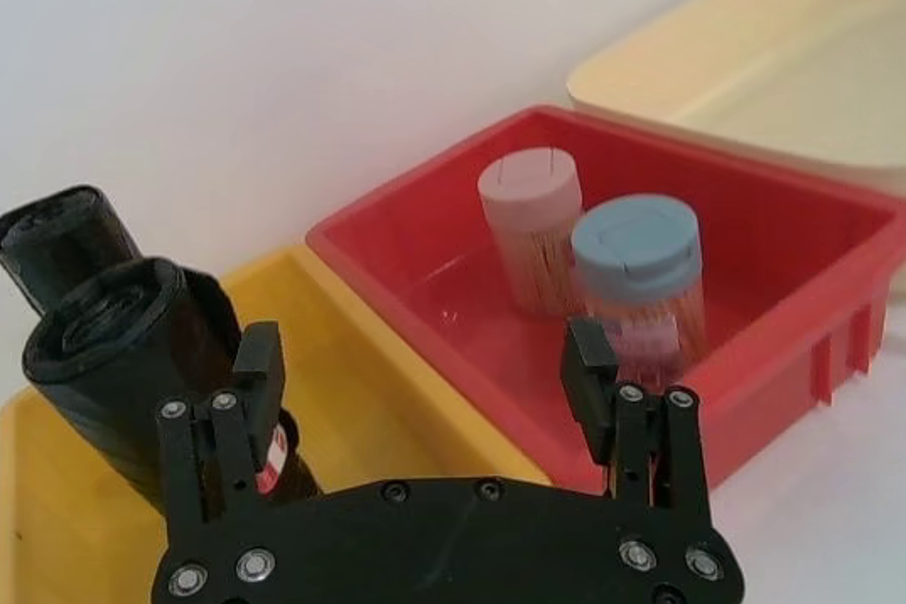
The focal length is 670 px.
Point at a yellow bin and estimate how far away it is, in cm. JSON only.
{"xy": [78, 542], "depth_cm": 30.1}
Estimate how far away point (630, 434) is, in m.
0.145
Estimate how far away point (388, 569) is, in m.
0.104
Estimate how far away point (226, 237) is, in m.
0.407
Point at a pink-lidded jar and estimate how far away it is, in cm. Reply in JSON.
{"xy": [532, 191], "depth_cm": 31.0}
